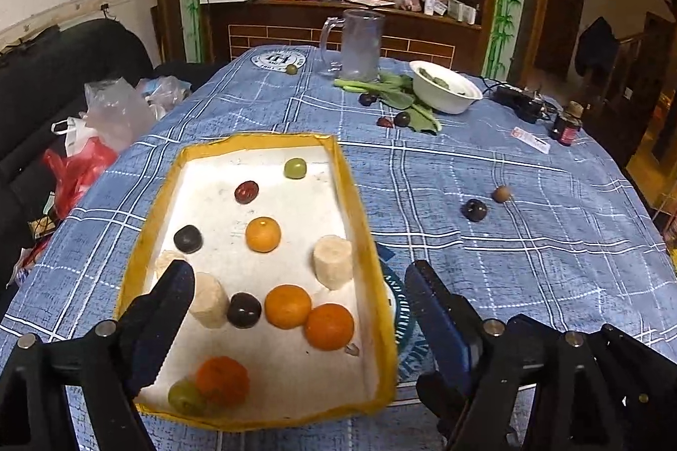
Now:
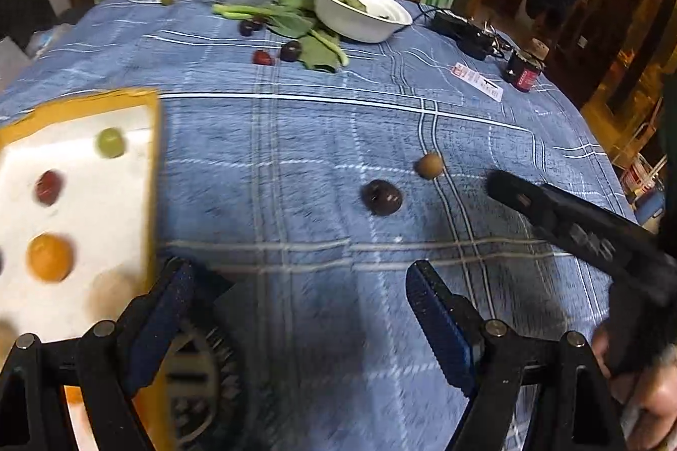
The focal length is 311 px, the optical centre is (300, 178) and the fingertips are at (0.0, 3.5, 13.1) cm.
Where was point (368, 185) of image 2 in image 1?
[466, 204]
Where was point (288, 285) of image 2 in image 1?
[427, 255]
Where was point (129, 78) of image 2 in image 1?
[293, 127]
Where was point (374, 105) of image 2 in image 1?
[464, 156]
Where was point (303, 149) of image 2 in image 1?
[424, 182]
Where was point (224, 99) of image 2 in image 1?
[371, 148]
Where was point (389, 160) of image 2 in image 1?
[475, 191]
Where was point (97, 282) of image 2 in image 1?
[310, 252]
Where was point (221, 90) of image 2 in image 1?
[370, 142]
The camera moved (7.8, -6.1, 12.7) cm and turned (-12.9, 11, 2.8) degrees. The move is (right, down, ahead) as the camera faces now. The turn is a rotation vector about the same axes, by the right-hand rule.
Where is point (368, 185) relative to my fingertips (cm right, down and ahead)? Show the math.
Match in image 1: (466, 204)
Lens distortion: noticeable, but triangulation still works here
Without the rotation = (466, 204) rotated by (12.9, -11, -2.8) degrees = (396, 128)
Shift in y = 128 − 185 = -57 px
Pixels from centre = 128 − 178 = -50 px
Depth = (focal length × move down − pixels from centre × move ahead) ÷ shift = (311 × (-6.1) − (-50) × 12.7) ÷ (-57) = (-1897.1 − (-635)) ÷ (-57) = -1262.1 ÷ (-57) = 22.1 cm
Right of the camera ≈ 5.0 cm
Down from the camera ≈ 0.5 cm
Offset = (right, down, depth) − fingertips = (5.0, 0.5, 22.1) − (0.0, 3.5, 13.1) = (5.0, -3.0, 9.0) cm
Would the fingertips close on that exact spot? no
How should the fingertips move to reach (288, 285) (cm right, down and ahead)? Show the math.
Match in image 1: (427, 255)
Lens distortion: small
Without the rotation = (427, 255) rotated by (12.9, -11, -2.8) degrees = (361, 177)
Shift in y = 177 − 285 = -108 px
Pixels from centre = 177 − 178 = -1 px
Depth = (focal length × move down − pixels from centre × move ahead) ÷ shift = (311 × (-6.1) − (-1) × 12.7) ÷ (-108) = (-1897.1 − (-12.7)) ÷ (-108) = -1884.4 ÷ (-108) = 17.4 cm
Right of the camera ≈ -0.7 cm
Down from the camera ≈ 6.3 cm
Offset = (right, down, depth) − fingertips = (-0.7, 6.3, 17.4) − (0.0, 3.5, 13.1) = (-0.7, 2.8, 4.3) cm
Would the fingertips close on that exact spot? no
